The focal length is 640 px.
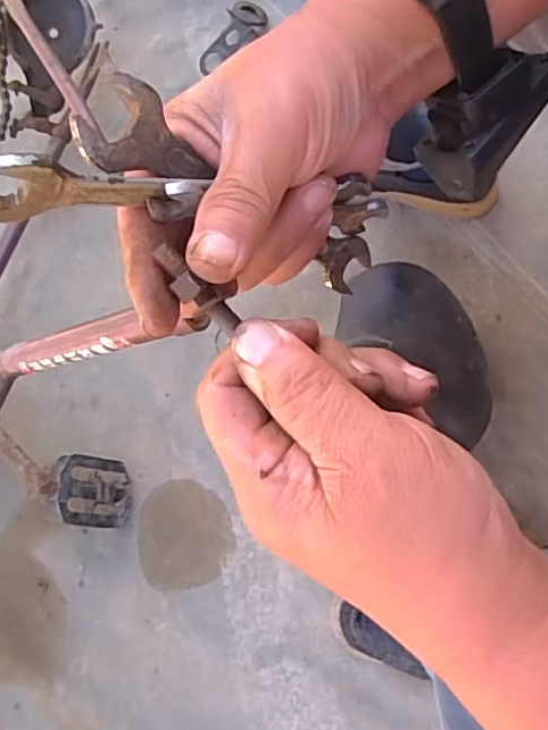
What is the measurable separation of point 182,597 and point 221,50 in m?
0.641

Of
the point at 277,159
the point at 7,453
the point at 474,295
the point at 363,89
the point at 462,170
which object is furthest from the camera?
the point at 474,295

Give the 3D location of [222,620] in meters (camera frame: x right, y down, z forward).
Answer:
(-0.055, 0.260, 0.691)

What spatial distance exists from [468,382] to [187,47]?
21.30 inches

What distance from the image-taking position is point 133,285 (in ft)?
0.689

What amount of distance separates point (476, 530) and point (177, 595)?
1.819ft

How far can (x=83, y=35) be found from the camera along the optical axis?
2.270 feet

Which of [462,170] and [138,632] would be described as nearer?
[462,170]

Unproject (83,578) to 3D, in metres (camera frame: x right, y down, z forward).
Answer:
(-0.202, 0.221, 0.694)

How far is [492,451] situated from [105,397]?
0.430m

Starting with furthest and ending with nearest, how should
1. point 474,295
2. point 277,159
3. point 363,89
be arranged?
point 474,295, point 363,89, point 277,159

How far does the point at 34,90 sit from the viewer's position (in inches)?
27.51

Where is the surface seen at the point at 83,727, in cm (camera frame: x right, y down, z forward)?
(-19.0, 35.5, 67.0)

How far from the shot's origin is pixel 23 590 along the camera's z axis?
0.693m

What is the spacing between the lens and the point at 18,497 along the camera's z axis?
2.332 feet

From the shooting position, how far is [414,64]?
0.242m

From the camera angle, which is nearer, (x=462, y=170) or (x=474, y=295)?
(x=462, y=170)

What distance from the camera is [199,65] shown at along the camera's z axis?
77.2 centimetres

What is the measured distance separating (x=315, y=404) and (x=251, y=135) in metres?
0.090

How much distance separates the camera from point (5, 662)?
67.8cm

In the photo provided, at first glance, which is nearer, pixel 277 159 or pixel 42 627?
pixel 277 159

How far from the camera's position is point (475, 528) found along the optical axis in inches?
7.81

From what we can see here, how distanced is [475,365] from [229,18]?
1.681ft
